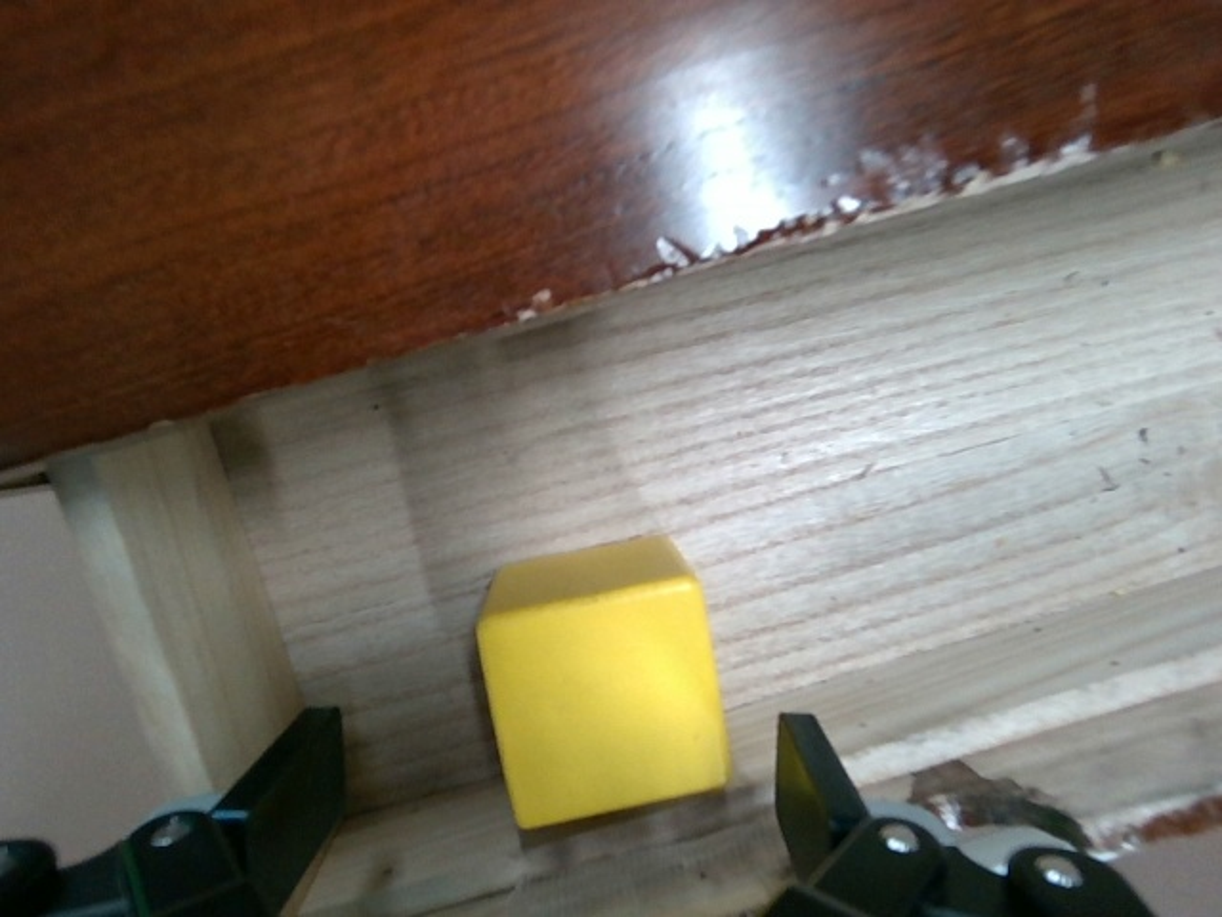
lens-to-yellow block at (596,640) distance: 16 cm.
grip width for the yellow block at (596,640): 5 cm.
